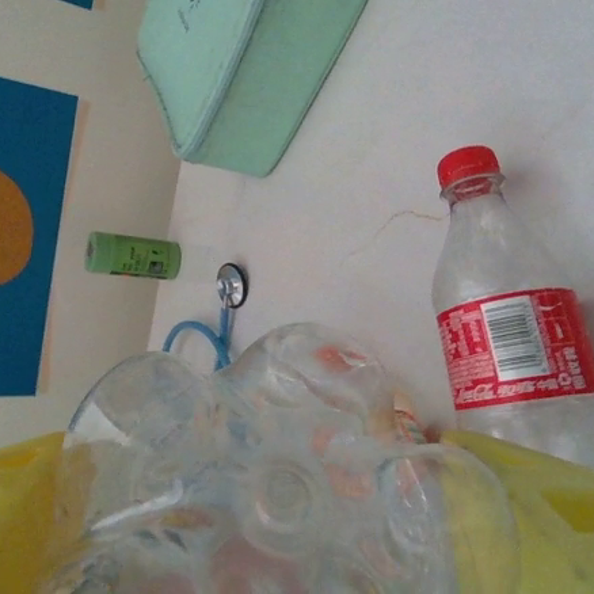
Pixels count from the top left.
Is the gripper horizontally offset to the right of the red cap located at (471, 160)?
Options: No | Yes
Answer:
No
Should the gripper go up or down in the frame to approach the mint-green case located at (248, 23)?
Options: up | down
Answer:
up
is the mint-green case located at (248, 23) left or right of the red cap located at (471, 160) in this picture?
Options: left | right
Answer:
left
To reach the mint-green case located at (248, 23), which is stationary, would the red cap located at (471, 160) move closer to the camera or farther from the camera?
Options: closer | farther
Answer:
farther
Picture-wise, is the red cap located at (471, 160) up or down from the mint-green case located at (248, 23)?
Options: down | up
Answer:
down
